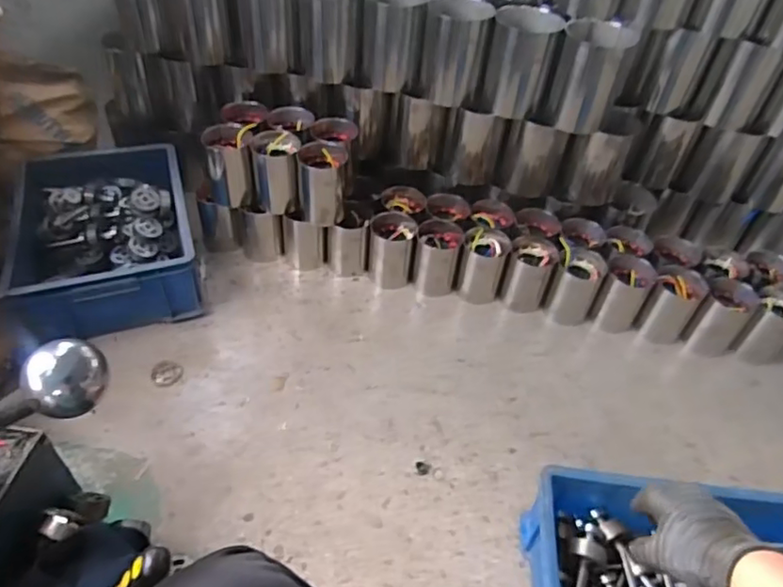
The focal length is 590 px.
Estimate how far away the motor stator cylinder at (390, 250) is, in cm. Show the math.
Endpoints: (393, 211), (390, 289)
Physical size ≈ 16.1 cm
Size in pixels = sqrt((393 - 390)^2 + (289 - 211)^2) = 78 px
Depth = focal length * physical size / size in pixels = 590 * 16.1 / 78 = 121.8 cm
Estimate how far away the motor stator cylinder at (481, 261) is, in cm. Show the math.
Endpoints: (493, 229), (475, 304)
Physical size ≈ 15.5 cm
Size in pixels = sqrt((493 - 475)^2 + (304 - 229)^2) = 77 px
Depth = focal length * physical size / size in pixels = 590 * 15.5 / 77 = 118.8 cm
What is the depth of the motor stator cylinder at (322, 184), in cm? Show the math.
Endpoints: (322, 140), (322, 227)
Physical size ≈ 16.5 cm
Size in pixels = 227 - 140 = 87 px
Depth = focal length * physical size / size in pixels = 590 * 16.5 / 87 = 111.9 cm
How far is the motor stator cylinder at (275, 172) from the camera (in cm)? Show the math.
Endpoints: (279, 130), (272, 214)
Physical size ≈ 16.5 cm
Size in pixels = sqrt((279 - 272)^2 + (214 - 130)^2) = 84 px
Depth = focal length * physical size / size in pixels = 590 * 16.5 / 84 = 115.9 cm
